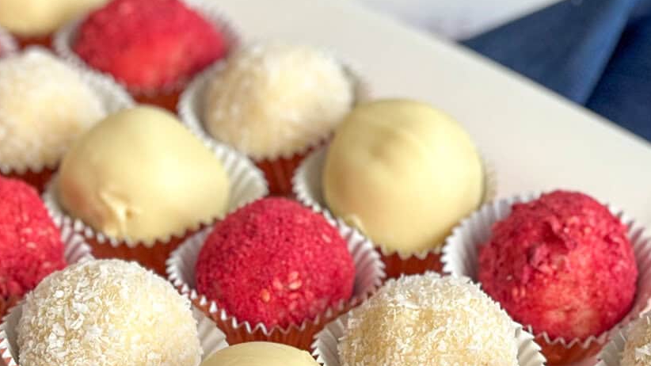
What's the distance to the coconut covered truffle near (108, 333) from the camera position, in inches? 16.0 in
